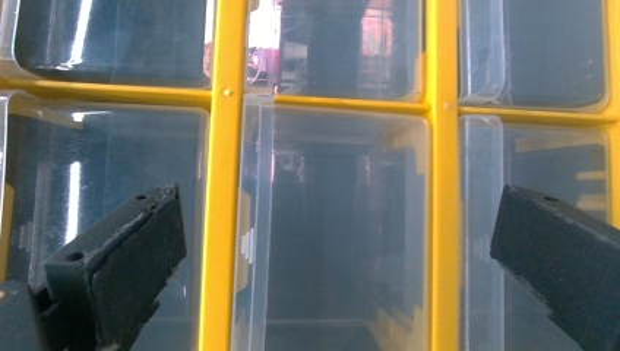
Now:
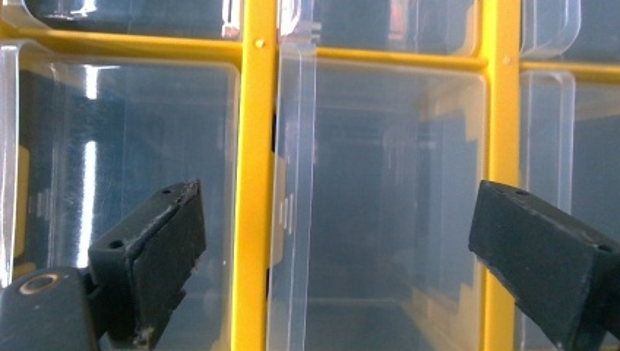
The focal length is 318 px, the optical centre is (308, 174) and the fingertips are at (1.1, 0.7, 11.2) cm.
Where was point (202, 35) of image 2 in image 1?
[177, 84]
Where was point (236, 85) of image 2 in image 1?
[206, 127]
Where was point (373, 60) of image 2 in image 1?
[330, 106]
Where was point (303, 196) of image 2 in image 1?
[262, 230]
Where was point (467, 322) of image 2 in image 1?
[418, 340]
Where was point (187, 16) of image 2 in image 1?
[164, 67]
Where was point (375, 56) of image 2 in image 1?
[331, 102]
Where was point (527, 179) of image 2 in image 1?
[466, 210]
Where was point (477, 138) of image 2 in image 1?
[424, 172]
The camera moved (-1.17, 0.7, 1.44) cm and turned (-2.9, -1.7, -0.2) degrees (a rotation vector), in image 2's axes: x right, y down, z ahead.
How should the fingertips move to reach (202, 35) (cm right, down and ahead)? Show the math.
In image 1: (177, 84)
Lens distortion: small
Corrected for the turn = (177, 84) rotated by (2.9, 1.7, 0.2) degrees = (186, 67)
Disparity in y = 67 - 35 = 32 px
Pixels from centre = 67 - 174 = -107 px
Depth = (focal length * move down - pixels from centre * move ahead) / disparity = (318 * 0.7 - (-107) * 1.44) / 32 = (222.6 - (-154.08)) / 32 = 376.68 / 32 = 11.8 cm
Right of the camera = (x - centre x) * depth / focal length = (202 - 308) * 11.8 / 318 = -3.9 cm
Down from the camera = (y - centre y) * depth / focal length = (35 - 174) * 11.8 / 318 = -5.2 cm
From the fingertips = (right, down, depth) - fingertips = (-3.9, -5.2, 11.8) - (1.1, 0.7, 11.2) = (-5.0, -5.9, 0.6) cm
Would the fingertips close on that exact spot? no
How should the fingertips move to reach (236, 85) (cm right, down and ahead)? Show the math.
In image 1: (206, 127)
Lens distortion: small
Corrected for the turn = (206, 127) rotated by (2.9, 1.7, 0.2) degrees = (216, 111)
Disparity in y = 111 - 85 = 26 px
Pixels from centre = 111 - 174 = -63 px
Depth = (focal length * move down - pixels from centre * move ahead) / disparity = (318 * 0.7 - (-63) * 1.44) / 26 = (222.6 - (-90.72)) / 26 = 313.32 / 26 = 12.1 cm
Right of the camera = (x - centre x) * depth / focal length = (236 - 308) * 12.1 / 318 = -2.7 cm
Down from the camera = (y - centre y) * depth / focal length = (85 - 174) * 12.1 / 318 = -3.4 cm
From the fingertips = (right, down, depth) - fingertips = (-2.7, -3.4, 12.1) - (1.1, 0.7, 11.2) = (-3.8, -4.1, 0.9) cm
Would the fingertips close on that exact spot? no
